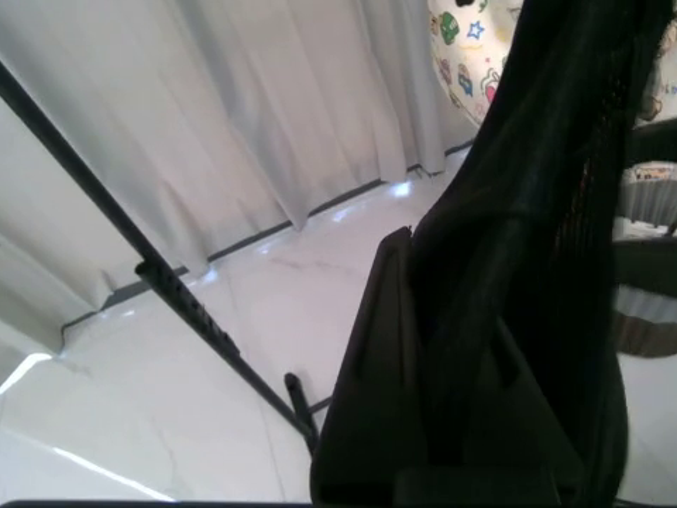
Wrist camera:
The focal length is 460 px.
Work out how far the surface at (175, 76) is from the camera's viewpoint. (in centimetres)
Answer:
131.5 centimetres.
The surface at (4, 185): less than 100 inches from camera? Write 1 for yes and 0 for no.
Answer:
1
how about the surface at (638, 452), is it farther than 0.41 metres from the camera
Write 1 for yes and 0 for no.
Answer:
1
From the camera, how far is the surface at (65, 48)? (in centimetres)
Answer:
117.6 centimetres.
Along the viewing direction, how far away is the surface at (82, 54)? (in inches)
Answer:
47.1 inches.
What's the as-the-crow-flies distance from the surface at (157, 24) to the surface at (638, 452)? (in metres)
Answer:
1.550 metres.
